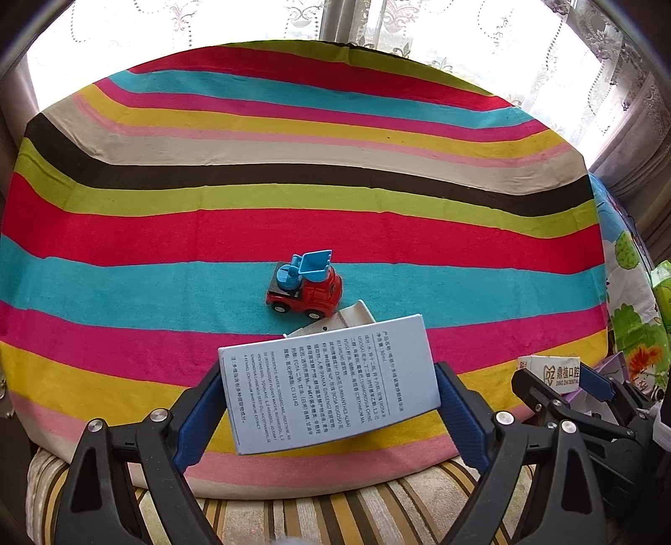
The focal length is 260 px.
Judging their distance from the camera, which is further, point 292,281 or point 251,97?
point 251,97

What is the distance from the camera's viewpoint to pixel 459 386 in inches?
3.42

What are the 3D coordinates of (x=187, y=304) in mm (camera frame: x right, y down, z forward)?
(-118, 13, 190)

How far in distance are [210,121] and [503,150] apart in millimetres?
523

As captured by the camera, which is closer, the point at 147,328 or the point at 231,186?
the point at 147,328

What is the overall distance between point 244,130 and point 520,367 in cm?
43.4

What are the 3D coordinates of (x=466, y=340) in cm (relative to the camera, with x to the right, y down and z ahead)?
(12.2, 4.5, 20.7)

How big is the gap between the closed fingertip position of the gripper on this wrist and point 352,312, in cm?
7.2

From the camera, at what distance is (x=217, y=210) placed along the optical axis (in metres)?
0.243

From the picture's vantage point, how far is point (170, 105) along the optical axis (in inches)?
11.05

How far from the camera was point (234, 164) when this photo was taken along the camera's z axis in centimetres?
28.4

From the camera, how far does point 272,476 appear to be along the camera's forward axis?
0.451ft

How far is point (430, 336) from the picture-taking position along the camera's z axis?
0.669 ft

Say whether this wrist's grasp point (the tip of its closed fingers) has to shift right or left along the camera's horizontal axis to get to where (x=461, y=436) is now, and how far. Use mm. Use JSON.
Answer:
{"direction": "right", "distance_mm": 47}

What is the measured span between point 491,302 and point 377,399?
208 millimetres

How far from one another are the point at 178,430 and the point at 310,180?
28.0cm

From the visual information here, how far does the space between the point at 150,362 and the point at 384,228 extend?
25.0 centimetres

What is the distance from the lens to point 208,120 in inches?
12.03

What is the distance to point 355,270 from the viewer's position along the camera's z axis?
8.92 inches

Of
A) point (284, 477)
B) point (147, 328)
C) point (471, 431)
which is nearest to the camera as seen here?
point (471, 431)

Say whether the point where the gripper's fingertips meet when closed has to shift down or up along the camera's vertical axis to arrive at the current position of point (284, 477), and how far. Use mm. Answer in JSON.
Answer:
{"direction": "down", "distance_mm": 91}

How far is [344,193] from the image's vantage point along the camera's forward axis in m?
0.278

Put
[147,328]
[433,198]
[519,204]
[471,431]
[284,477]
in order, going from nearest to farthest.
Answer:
[471,431], [284,477], [147,328], [433,198], [519,204]

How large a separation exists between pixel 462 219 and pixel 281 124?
301 millimetres

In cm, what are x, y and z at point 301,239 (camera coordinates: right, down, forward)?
(-2.7, -4.7, 23.7)

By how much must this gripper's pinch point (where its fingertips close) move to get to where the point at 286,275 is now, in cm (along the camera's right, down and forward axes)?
(-3.1, -4.5, 5.2)
